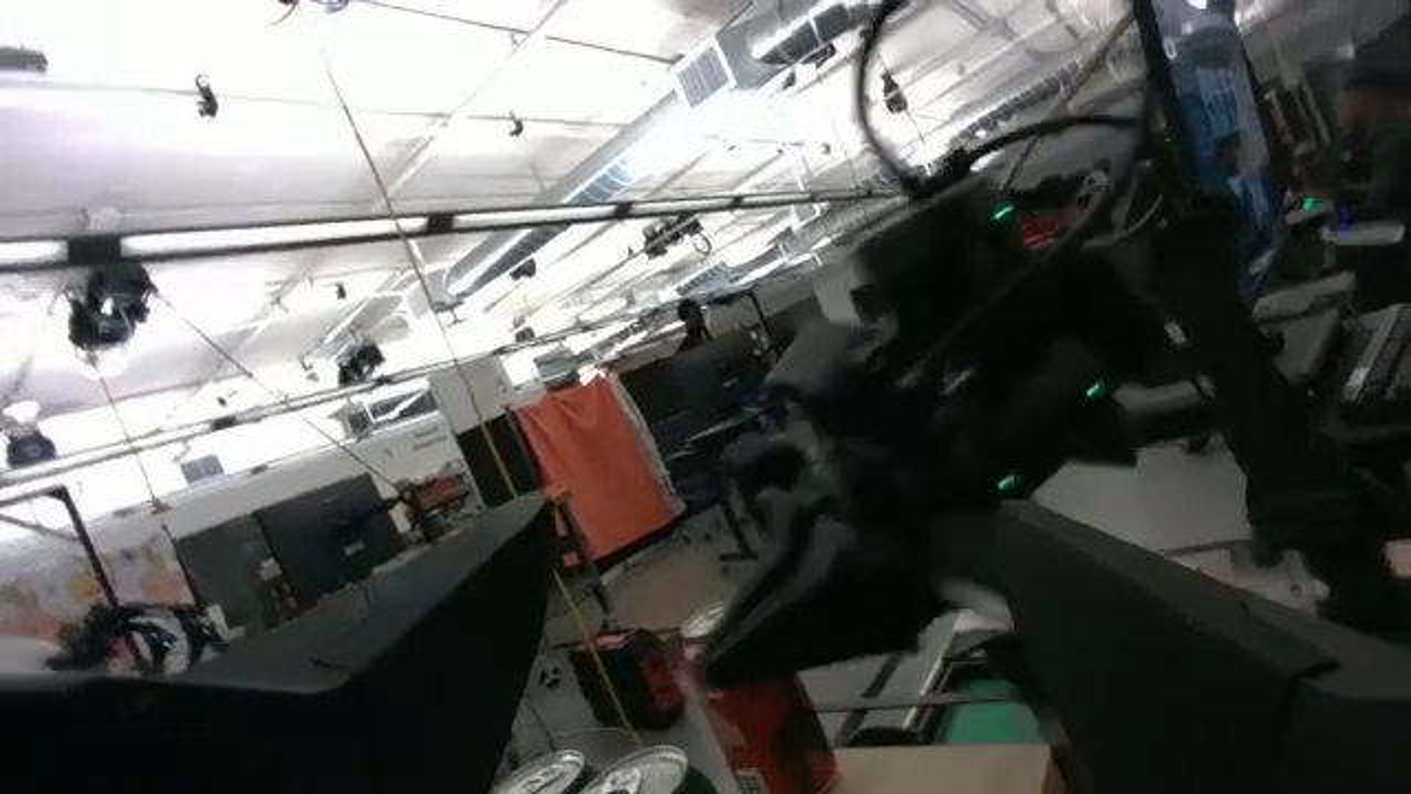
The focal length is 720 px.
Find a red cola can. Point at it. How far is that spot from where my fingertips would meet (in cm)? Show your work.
Where the fingertips would meet: pixel (778, 528), depth ≈ 11.0 cm
Red cola can: pixel (766, 726), depth ≈ 42.4 cm
Ahead = object depth − fingertip depth = 42.4 − 11.0 = 31.4 cm
Right of the fingertips ≈ 2.2 cm
Down from the fingertips ≈ 17.4 cm
Distance = √(ahead² + right² + down²) = √(31.4² + 2.2² + 17.4²) = 36.0 cm
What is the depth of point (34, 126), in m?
2.506
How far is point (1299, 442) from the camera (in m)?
0.558
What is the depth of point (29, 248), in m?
2.065
